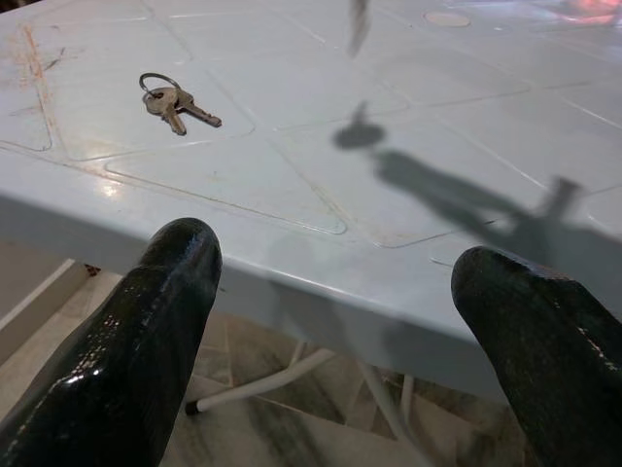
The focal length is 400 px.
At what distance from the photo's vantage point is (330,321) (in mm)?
166

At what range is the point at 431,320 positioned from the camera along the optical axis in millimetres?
153

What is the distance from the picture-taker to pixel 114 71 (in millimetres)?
296

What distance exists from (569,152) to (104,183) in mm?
269

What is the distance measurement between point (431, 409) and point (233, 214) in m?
0.827

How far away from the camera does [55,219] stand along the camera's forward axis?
0.635 feet

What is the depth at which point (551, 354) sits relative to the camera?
67 mm

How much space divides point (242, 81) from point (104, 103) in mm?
94

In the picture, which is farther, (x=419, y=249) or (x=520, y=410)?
(x=419, y=249)

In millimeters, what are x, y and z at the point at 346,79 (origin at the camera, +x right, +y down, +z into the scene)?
(26, -115, 297)

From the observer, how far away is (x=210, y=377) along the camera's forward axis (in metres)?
0.875

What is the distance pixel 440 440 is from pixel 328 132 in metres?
0.803

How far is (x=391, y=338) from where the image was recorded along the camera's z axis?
15.9cm

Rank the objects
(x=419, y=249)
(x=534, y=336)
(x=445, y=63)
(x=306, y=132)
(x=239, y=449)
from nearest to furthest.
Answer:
(x=534, y=336) → (x=419, y=249) → (x=306, y=132) → (x=445, y=63) → (x=239, y=449)

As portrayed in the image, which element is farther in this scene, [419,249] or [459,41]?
[459,41]

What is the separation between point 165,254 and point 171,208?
0.122 meters

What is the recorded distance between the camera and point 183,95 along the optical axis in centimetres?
25.9

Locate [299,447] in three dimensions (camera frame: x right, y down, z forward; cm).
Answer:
(-2.5, 43.9, 81.4)

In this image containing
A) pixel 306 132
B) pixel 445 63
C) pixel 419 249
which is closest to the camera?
pixel 419 249

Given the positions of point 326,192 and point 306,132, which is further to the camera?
point 306,132

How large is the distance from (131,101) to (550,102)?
296mm

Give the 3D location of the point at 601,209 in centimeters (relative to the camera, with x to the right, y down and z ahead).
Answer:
(14.8, -1.2, 20.2)

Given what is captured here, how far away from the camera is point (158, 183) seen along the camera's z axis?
0.208 metres
